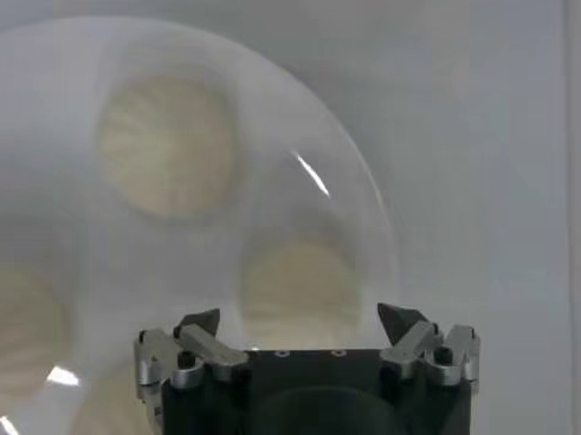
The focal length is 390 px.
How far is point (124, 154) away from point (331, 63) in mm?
159

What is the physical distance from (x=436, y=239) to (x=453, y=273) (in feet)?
0.110

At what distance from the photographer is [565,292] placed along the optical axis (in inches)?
14.37

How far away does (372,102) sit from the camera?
29.9cm

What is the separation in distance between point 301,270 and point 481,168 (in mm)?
184

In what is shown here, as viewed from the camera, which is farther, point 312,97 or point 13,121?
point 312,97

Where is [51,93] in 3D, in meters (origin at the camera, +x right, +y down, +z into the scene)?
(-0.133, -0.068, 0.214)

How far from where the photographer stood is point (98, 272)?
22.7 cm

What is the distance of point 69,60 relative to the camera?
0.701ft

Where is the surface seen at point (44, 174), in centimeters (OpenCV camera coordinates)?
(-13.8, -2.4, 21.7)

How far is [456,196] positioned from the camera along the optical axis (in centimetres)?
32.4

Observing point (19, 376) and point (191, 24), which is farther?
point (191, 24)

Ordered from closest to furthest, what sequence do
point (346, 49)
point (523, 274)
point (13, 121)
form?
point (13, 121), point (346, 49), point (523, 274)

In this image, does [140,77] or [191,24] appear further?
[191,24]

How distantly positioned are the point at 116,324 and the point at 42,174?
96 mm

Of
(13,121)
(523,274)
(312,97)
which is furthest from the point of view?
(523,274)

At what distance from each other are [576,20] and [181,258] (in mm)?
408

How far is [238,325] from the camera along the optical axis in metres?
0.254

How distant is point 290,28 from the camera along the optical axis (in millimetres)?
278

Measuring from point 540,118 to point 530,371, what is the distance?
228 mm

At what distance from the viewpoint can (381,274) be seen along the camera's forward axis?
0.916 feet

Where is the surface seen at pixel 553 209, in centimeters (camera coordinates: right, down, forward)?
(24.0, -0.7, 36.1)

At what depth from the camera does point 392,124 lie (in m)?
0.304
